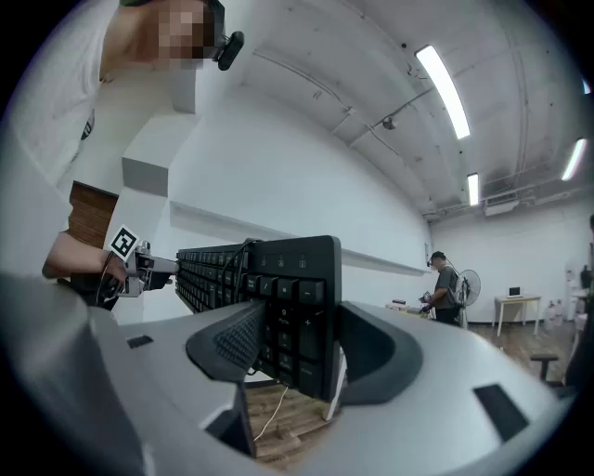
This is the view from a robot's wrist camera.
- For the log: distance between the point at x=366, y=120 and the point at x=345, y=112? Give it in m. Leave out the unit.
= 0.27
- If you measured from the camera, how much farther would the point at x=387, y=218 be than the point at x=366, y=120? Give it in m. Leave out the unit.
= 0.60
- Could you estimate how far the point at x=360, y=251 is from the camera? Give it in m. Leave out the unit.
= 1.52
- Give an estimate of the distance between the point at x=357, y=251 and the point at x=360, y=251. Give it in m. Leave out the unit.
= 0.05
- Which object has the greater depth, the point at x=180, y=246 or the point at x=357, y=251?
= point at x=357, y=251
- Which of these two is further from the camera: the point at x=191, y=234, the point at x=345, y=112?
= point at x=345, y=112
